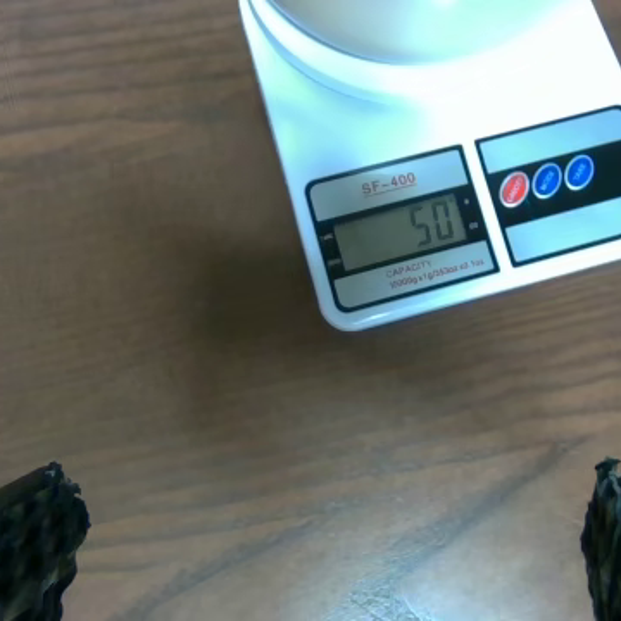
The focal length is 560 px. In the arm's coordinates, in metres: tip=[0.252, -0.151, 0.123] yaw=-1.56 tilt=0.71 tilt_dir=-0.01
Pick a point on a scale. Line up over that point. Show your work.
Scale: at (475, 183)
Spot straight below the gripper: (330, 479)
Offset right in the image ≈ 0.057 m
Offset up in the image ≈ 0.117 m
Image right, in the arm's axes = (cos(yaw), sin(yaw)) = (cos(-1.56), sin(-1.56)) = (0.011, -1.000)
Image up, in the arm's axes = (-sin(yaw), cos(yaw)) = (1.000, 0.011)
Move = offset right × image right + offset up × image up = 0.057 × (0.011, -1.000) + 0.117 × (1.000, 0.011) = (0.118, -0.056) m
Goal = tip + move = (0.252, -0.151) + (0.118, -0.056) = (0.370, -0.207) m
Distance to move = √(0.118² + (-0.056)²) = 0.131 m
Lined up already (within 0.02 m)? 0.131 ≥ 0.02, so no
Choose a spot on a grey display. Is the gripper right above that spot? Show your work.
Grey display: at (416, 226)
Spot straight below the gripper: (330, 479)
Offset right in the image ≈ 0.033 m
Offset up in the image ≈ 0.099 m
Image right, in the arm's axes = (cos(yaw), sin(yaw)) = (cos(-1.56), sin(-1.56)) = (0.011, -1.000)
Image up, in the arm's axes = (-sin(yaw), cos(yaw)) = (1.000, 0.011)
Move = offset right × image right + offset up × image up = 0.033 × (0.011, -1.000) + 0.099 × (1.000, 0.011) = (0.099, -0.032) m
Goal = tip + move = (0.252, -0.151) + (0.099, -0.032) = (0.351, -0.183) m
Distance to move = √(0.099² + (-0.032)²) = 0.104 m
Lined up (within 0.02 m)? 0.104 ≥ 0.02, so no
